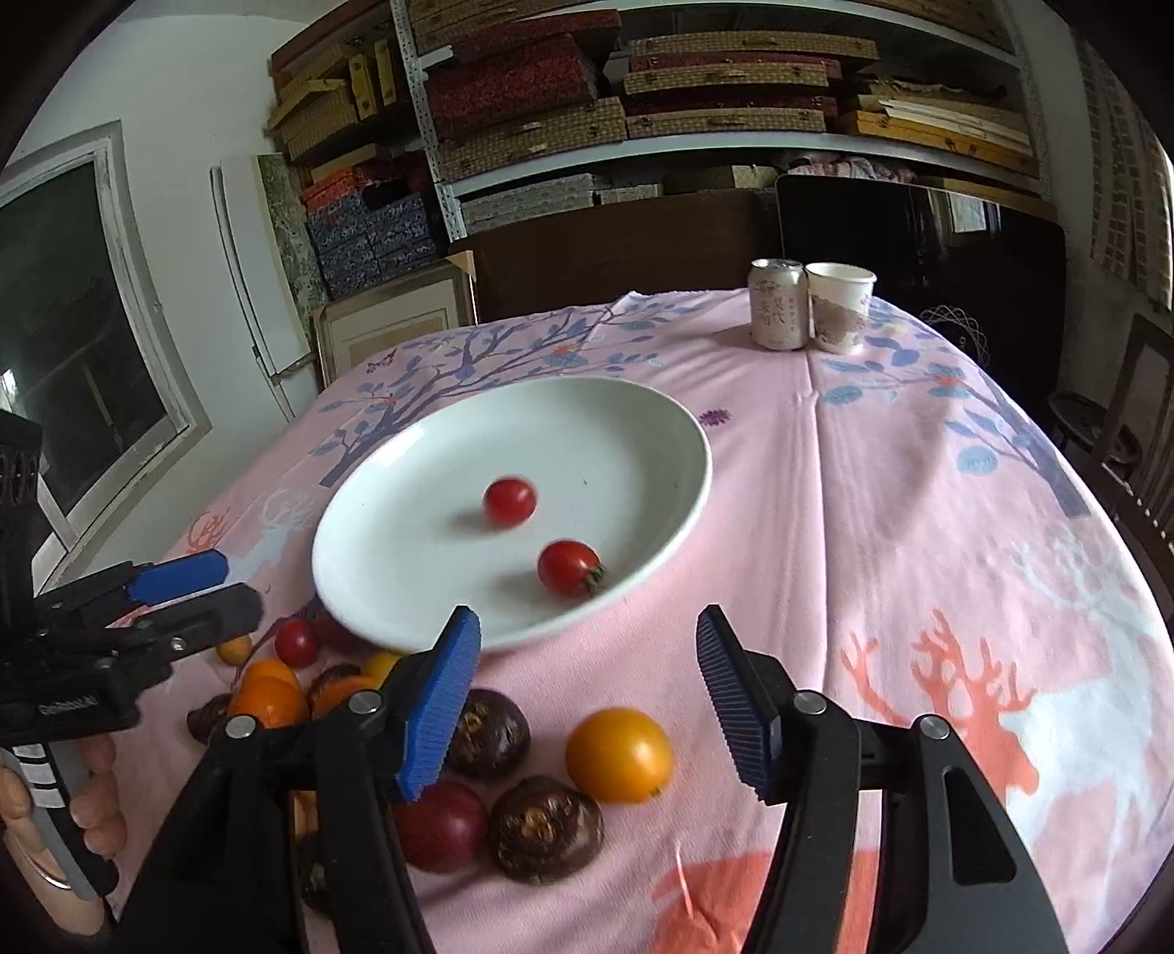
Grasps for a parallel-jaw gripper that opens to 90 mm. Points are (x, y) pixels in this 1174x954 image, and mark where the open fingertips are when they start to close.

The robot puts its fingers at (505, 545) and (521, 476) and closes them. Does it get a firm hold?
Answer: Yes

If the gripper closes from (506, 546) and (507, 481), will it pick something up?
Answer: Yes

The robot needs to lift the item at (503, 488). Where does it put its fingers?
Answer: [[470, 523], [556, 497]]

